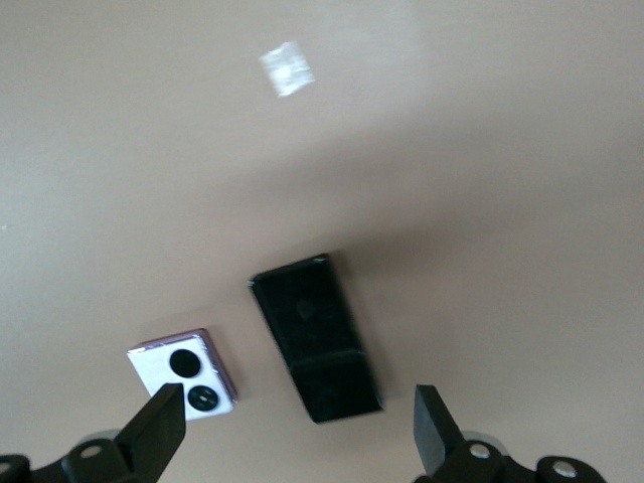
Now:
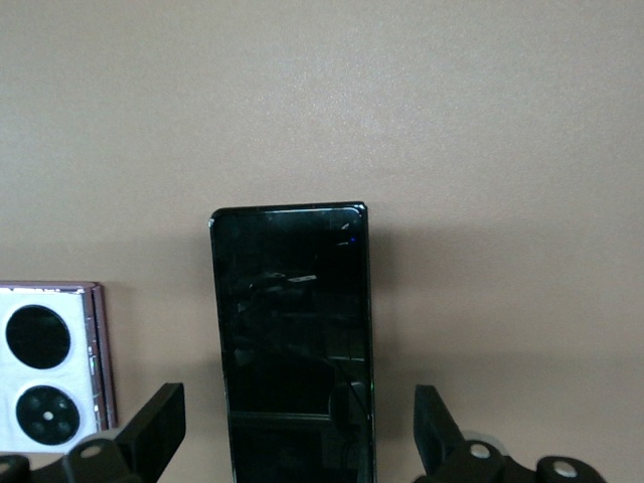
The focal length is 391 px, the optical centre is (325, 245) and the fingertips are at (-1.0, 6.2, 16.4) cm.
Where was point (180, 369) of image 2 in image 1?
[261, 365]
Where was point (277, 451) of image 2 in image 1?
[320, 388]
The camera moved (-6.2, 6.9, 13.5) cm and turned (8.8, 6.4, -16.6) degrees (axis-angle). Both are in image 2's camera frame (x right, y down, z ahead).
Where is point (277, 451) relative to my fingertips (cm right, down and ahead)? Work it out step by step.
Match in image 1: (320, 388)
Lens distortion: small
Without the rotation = (320, 388) rotated by (-8.8, -6.4, 16.6) degrees = (221, 448)
Disparity in x = 221 - 277 = -56 px
Pixels from centre = 221 - 325 = -104 px
Depth = (focal length · move right - pixels from centre · move ahead) / disparity = (391 · (-6.2) - (-104) · 13.5) / (-56) = (-2424.2 - (-1404)) / (-56) = -1020.2 / (-56) = 18.2 cm
Right of the camera = (x - centre x) · depth / focal length = (277 - 325) · 18.2 / 391 = -2.2 cm
Down from the camera = (y - centre y) · depth / focal length = (451 - 245) · 18.2 / 391 = 9.6 cm
From the fingertips = (right, down, depth) - fingertips = (-2.2, 9.6, 18.2) - (-1.0, 6.2, 16.4) = (-1.2, 3.4, 1.8) cm
If I closed now, would that point be between the fingertips? no
